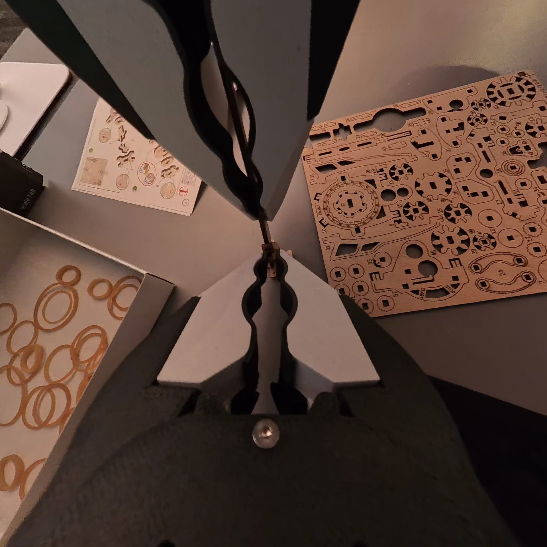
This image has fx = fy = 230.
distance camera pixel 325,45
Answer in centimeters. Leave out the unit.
6.2
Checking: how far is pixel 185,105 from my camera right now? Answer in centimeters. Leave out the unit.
7.7
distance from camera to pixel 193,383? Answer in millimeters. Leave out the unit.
64
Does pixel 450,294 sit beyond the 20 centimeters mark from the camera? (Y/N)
N
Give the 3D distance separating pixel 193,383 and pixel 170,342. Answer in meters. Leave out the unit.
0.018
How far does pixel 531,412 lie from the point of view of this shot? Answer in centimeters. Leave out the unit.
11.6
